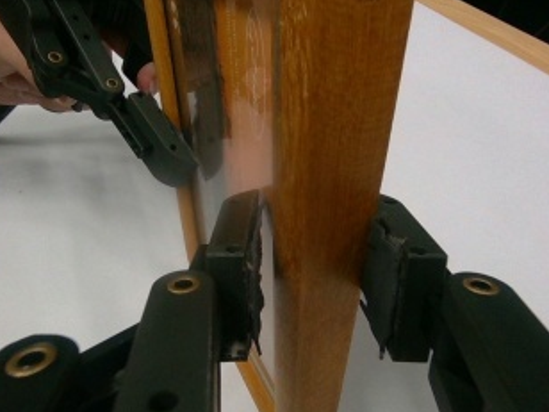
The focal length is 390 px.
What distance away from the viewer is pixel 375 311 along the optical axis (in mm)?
86

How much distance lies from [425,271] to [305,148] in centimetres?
3.2

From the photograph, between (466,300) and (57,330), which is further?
(57,330)

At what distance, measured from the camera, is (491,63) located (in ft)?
1.29

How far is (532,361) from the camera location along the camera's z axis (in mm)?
53

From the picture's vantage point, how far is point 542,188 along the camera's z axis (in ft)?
0.92

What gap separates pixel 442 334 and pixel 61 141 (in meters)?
0.34

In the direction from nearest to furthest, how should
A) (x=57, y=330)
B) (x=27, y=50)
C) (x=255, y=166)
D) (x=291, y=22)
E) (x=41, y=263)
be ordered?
(x=291, y=22)
(x=255, y=166)
(x=27, y=50)
(x=57, y=330)
(x=41, y=263)

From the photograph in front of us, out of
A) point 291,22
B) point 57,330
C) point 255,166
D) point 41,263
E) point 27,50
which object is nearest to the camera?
point 291,22

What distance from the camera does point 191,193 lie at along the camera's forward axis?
17.9cm

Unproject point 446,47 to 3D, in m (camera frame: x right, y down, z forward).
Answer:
(0.186, -0.171, 0.418)

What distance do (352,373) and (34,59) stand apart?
0.673ft

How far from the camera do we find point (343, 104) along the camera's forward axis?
70 millimetres

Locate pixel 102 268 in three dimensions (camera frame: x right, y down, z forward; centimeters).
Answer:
(-10.9, 4.0, 24.4)

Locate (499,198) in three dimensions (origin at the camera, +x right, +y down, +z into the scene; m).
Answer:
(0.159, -0.005, 0.274)

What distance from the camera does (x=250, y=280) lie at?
0.08m

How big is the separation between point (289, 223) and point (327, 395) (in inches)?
2.74

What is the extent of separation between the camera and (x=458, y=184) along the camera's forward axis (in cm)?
28.5

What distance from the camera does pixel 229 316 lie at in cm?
7.5

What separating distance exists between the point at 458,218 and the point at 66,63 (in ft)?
0.81

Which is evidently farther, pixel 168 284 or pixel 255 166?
pixel 255 166

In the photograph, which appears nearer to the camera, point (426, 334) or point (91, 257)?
point (426, 334)
